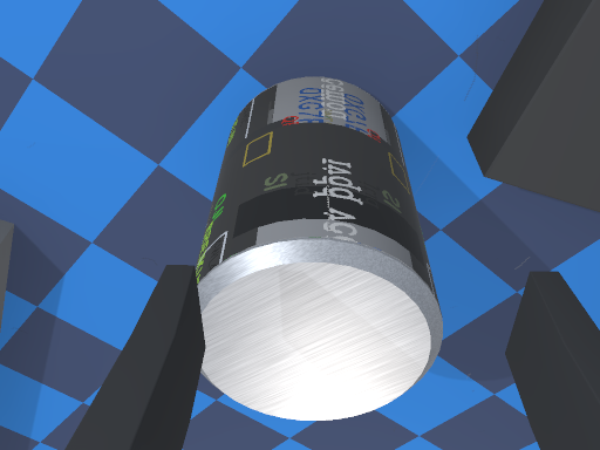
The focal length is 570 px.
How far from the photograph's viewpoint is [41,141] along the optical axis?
9.78 inches

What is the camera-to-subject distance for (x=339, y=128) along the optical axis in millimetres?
191

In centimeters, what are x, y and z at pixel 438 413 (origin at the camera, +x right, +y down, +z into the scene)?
(8.7, 11.7, 35.8)

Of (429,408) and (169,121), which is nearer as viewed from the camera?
(169,121)

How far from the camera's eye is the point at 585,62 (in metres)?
0.189

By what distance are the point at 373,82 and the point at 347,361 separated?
0.117 meters

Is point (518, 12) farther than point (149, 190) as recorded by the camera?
No

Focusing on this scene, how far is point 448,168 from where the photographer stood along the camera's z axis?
25.2cm

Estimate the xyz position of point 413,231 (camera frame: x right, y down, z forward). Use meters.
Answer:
(0.033, 0.002, 0.168)

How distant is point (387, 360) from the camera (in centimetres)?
16.3

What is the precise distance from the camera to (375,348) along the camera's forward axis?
16.0cm

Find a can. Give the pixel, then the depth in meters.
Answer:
(315, 258), 0.142 meters

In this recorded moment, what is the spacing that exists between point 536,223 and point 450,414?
15.0 cm

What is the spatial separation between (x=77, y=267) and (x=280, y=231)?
183mm

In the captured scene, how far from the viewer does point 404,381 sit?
0.168 metres

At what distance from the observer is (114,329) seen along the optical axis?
319 mm

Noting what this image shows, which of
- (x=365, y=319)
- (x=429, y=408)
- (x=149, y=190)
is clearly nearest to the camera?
(x=365, y=319)
